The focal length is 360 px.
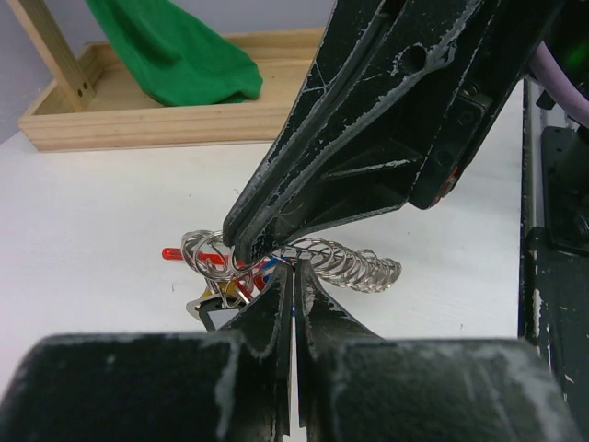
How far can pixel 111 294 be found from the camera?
1.137 feet

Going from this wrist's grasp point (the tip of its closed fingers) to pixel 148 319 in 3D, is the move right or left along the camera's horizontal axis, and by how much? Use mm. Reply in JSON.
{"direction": "left", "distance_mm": 136}

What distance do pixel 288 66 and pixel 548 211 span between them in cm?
44.3

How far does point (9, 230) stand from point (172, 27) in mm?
383

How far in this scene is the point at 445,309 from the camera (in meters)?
0.315

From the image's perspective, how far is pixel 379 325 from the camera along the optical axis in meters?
0.309

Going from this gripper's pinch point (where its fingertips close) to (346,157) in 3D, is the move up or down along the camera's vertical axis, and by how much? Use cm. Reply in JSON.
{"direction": "up", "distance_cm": 4.1}

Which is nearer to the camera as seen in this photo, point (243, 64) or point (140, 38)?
point (140, 38)

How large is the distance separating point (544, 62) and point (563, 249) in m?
0.281

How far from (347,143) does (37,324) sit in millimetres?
360

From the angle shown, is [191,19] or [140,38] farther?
[191,19]

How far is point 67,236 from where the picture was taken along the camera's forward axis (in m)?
0.398

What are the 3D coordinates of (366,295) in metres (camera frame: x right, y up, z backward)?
(0.061, -0.068, -0.329)

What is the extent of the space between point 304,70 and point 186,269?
15.67 inches

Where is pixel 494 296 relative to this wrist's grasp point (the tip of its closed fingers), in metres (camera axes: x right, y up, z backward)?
(0.177, -0.050, -0.171)

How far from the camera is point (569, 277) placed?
1.063ft

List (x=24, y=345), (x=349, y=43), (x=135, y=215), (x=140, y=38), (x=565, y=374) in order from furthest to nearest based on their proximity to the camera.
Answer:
(x=140, y=38) → (x=135, y=215) → (x=24, y=345) → (x=565, y=374) → (x=349, y=43)

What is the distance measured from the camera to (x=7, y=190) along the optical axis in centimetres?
45.4

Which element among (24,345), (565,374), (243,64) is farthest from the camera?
(243,64)

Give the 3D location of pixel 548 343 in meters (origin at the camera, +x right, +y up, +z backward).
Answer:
(0.202, -0.100, -0.288)

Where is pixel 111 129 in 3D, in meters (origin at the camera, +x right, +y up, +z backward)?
(-0.248, 0.120, -0.470)

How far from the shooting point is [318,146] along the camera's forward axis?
0.365 ft

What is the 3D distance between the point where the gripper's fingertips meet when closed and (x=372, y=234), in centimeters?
23.7

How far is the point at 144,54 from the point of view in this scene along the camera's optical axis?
18.40 inches

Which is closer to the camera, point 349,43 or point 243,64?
point 349,43

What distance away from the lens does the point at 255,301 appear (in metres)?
0.098

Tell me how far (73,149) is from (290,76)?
34.1cm
